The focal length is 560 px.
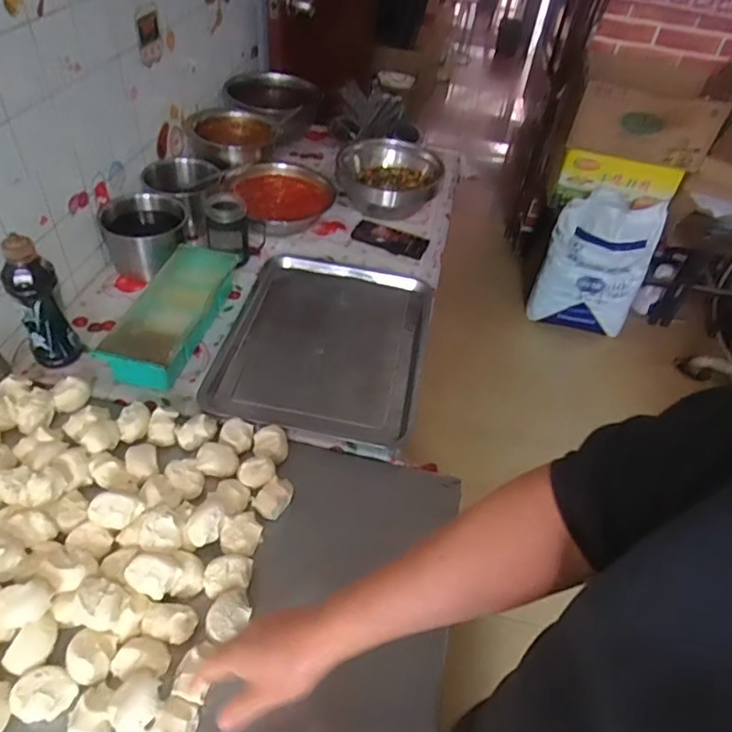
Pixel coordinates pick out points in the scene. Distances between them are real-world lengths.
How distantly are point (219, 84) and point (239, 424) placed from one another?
0.98 metres

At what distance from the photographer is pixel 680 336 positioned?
215.6 cm

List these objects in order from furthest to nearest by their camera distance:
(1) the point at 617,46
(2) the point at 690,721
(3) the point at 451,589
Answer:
(1) the point at 617,46 > (3) the point at 451,589 > (2) the point at 690,721

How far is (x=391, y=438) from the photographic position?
0.82 metres

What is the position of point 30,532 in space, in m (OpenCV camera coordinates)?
(-0.398, 0.198, 0.664)

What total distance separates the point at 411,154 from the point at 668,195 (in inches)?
37.56

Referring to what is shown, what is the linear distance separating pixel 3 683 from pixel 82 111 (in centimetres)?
82.8

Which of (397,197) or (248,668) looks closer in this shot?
(248,668)

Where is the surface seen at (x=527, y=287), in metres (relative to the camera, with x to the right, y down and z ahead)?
(0.643, -0.314, 2.236)

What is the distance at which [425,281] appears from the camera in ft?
3.75

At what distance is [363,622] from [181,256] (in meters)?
0.79

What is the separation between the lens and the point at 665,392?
2.06 meters

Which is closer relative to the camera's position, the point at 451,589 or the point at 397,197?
the point at 451,589

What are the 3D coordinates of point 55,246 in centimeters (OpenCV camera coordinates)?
(-51.5, -19.9, 93.1)

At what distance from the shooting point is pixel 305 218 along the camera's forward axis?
3.792 feet

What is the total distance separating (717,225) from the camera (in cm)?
177.6

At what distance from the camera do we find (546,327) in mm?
2219

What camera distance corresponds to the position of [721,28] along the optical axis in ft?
5.25

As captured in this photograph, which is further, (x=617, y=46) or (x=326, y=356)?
(x=617, y=46)

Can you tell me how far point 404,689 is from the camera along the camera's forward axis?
707 mm

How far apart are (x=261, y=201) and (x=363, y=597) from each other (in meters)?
0.96

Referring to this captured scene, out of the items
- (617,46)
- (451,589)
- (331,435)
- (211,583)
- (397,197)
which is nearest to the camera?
(451,589)

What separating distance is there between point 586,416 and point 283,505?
149.9 cm
